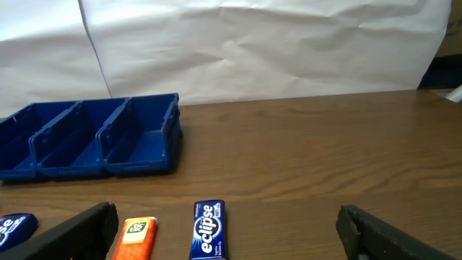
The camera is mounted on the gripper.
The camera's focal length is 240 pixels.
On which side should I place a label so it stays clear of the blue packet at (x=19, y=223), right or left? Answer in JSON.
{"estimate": "right"}
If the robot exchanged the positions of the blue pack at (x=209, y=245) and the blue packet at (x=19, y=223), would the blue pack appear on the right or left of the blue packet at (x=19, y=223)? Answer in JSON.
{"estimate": "left"}
